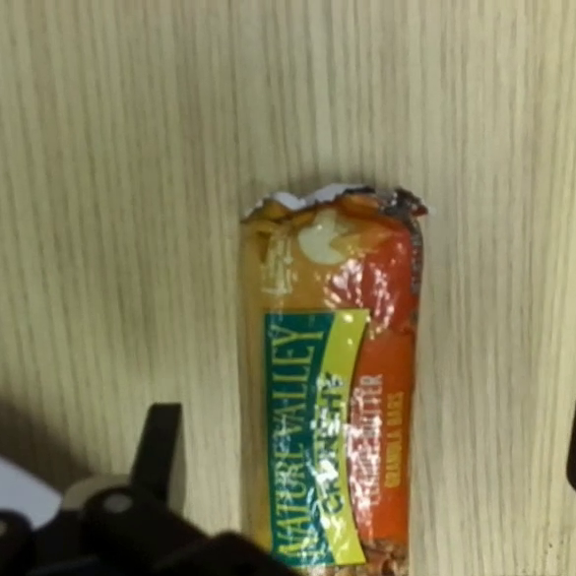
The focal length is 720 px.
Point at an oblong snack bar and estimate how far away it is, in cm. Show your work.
Location: (330, 242)
Edges: (243, 384), (412, 392)
Size in pixels = sqrt((412 - 243)**2 + (392 - 384)**2) = 169 px
Real size ~ 4.1 cm
Depth = focal length * real size / size in pixels = 720 * 4.1 / 169 = 17.5 cm
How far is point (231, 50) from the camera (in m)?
0.174
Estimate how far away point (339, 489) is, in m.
0.178
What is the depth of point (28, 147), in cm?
17.4
